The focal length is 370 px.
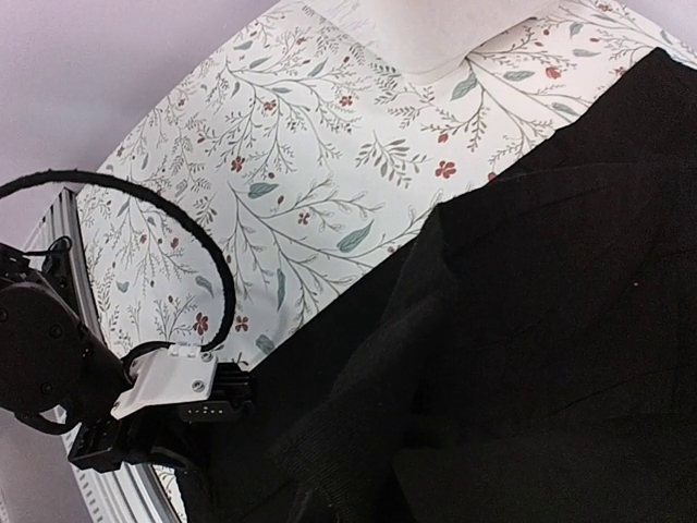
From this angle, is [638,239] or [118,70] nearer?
[638,239]

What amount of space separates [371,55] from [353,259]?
227mm

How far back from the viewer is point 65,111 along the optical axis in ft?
1.362

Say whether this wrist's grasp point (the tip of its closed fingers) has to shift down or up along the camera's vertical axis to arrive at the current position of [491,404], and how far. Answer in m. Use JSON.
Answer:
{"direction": "down", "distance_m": 0.040}

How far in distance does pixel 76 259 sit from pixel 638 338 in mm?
608

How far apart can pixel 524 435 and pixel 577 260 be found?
0.121 meters

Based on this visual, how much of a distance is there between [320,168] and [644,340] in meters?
0.290

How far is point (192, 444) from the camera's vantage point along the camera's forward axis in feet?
0.829

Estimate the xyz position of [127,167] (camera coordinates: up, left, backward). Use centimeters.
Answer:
(12.7, 30.6, -43.8)

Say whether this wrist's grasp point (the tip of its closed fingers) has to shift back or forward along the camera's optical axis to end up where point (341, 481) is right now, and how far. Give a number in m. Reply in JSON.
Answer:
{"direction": "back", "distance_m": 0.022}

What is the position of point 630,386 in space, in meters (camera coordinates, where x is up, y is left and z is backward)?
(-0.080, -0.176, -0.179)

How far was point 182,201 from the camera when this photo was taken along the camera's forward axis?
1.226ft

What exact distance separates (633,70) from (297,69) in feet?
1.157

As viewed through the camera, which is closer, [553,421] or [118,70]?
[553,421]

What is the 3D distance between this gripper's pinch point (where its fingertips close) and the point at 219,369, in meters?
0.151

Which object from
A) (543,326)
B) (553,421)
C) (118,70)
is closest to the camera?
(553,421)

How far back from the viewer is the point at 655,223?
0.204 metres

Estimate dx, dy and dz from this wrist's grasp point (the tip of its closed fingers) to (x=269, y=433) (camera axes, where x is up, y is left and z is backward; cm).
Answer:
(-7.8, 6.2, -16.1)

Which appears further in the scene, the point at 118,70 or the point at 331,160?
the point at 118,70

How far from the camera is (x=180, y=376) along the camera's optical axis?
0.205 m

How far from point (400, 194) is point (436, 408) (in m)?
0.163

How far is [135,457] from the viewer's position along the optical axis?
0.189 metres

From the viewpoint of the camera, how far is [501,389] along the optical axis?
0.707 feet

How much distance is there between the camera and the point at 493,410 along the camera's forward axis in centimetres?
21.3

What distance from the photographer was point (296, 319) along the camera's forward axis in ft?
0.938

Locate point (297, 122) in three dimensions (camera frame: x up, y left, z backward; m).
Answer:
(0.137, 0.053, -0.352)

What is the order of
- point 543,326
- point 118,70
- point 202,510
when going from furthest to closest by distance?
point 118,70 > point 202,510 > point 543,326
